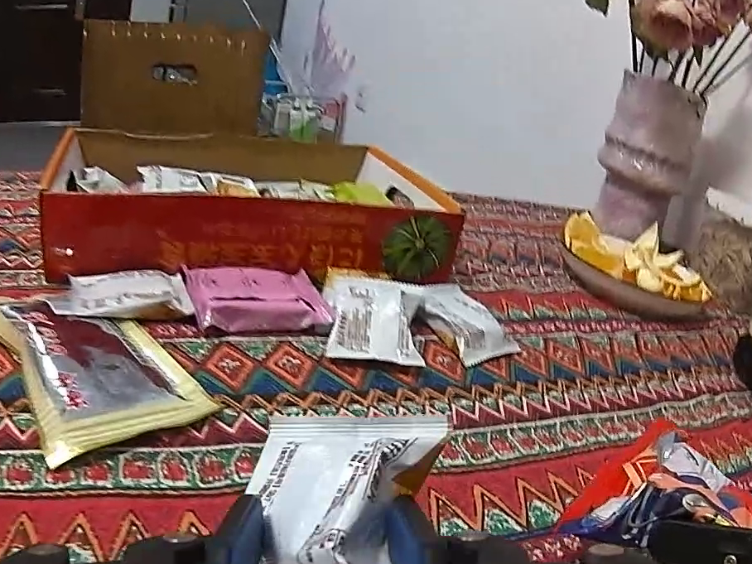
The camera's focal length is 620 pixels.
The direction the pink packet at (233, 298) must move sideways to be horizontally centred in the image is right.
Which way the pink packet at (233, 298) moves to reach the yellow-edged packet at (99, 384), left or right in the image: left.
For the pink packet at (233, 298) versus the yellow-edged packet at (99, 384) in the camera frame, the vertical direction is up.
